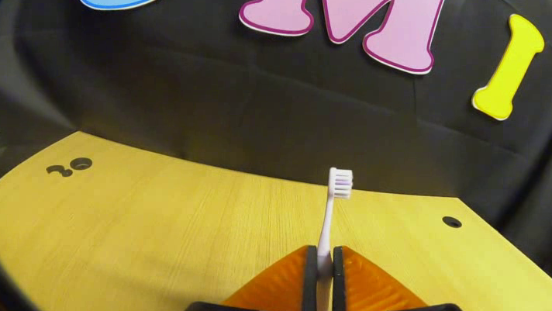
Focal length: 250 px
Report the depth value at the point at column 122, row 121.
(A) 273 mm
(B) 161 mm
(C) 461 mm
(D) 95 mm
(C)
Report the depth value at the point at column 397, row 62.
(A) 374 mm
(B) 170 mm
(A)
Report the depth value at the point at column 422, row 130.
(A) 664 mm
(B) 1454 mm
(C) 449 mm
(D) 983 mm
(C)
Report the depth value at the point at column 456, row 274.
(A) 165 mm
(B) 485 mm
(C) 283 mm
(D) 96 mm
(C)
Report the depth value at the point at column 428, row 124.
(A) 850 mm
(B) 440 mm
(B)
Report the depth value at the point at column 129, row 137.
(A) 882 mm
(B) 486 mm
(B)
